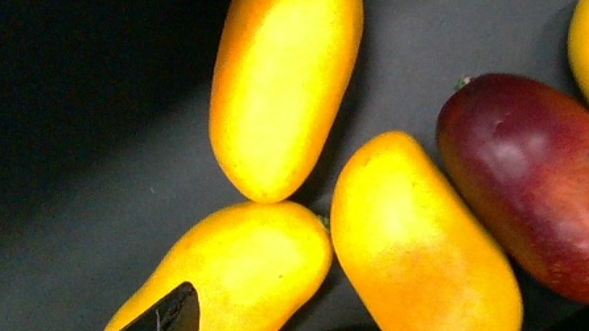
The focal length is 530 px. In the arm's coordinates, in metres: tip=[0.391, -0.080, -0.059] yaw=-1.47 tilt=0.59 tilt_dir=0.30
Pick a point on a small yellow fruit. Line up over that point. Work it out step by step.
Small yellow fruit: pixel (255, 260)
Going straight down, the gripper lands at: (424, 262)
Gap right in the image ≈ -0.068 m
Gap up in the image ≈ -0.002 m
Image right, in the arm's axes = (cos(yaw), sin(yaw)) = (cos(-1.47), sin(-1.47)) = (0.101, -0.995)
Image up, in the arm's axes = (-sin(yaw), cos(yaw)) = (0.995, 0.101)
Move = gap right × image right + gap up × image up = -0.068 × (0.101, -0.995) + (-0.002) × (0.995, 0.101) = (-0.009, 0.067) m
Target = tip + move = (0.391, -0.080) + (-0.009, 0.067) = (0.382, -0.013) m
Distance to move = √((-0.009)² + 0.067²) = 0.068 m
Already lined up (within 0.02 m)? 0.068 ≥ 0.02, so no
